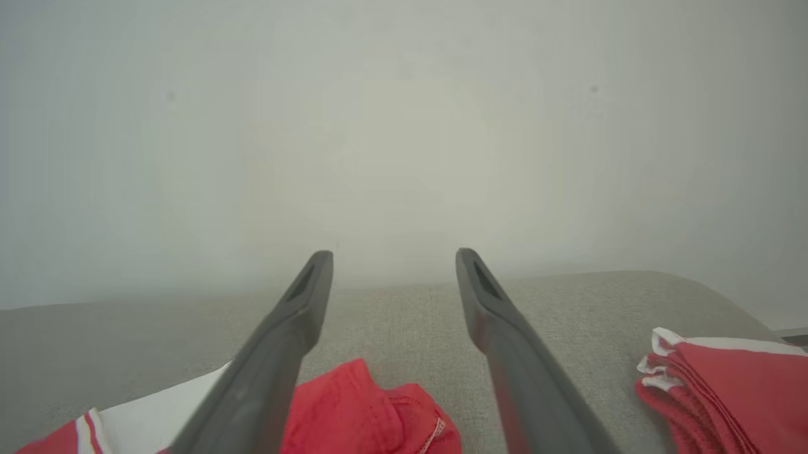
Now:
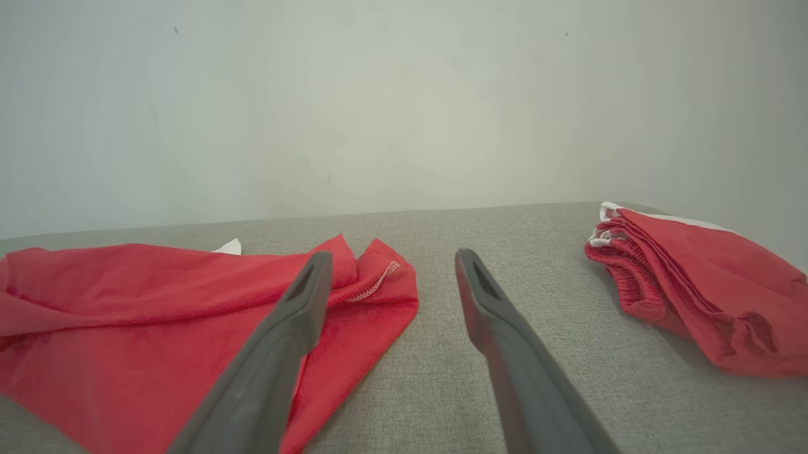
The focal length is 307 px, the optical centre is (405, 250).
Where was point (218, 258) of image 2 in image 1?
hidden
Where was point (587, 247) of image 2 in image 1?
[638, 385]
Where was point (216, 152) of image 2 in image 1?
[225, 223]
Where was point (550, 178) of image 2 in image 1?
[578, 237]
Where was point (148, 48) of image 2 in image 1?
[151, 125]
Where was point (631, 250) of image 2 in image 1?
[695, 408]
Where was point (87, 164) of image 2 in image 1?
[97, 236]
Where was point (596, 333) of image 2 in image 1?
out of view
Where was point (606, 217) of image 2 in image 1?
[659, 347]
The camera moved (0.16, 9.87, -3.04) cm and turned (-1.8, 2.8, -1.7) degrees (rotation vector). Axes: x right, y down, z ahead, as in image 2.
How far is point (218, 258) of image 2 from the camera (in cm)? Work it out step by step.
Same point in image 1: hidden, so can't triangulate
Estimated depth ≈ 23.8 cm
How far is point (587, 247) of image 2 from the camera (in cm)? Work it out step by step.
Same point in image 1: (638, 385)
Lens distortion: small
Corrected for the turn = (638, 385) rotated by (1.8, -2.8, 1.7) degrees = (609, 376)
Parallax in y = 376 - 247 = 129 px
Pixels from centre = 376 - 250 = 126 px
Depth = (focal length × move down - pixels from centre × move ahead) / parallax = (307 × 9.87 - 126 × (-3.04)) / 129 = (3030.09 - (-383.04)) / 129 = 3413.13 / 129 = 26.5 cm
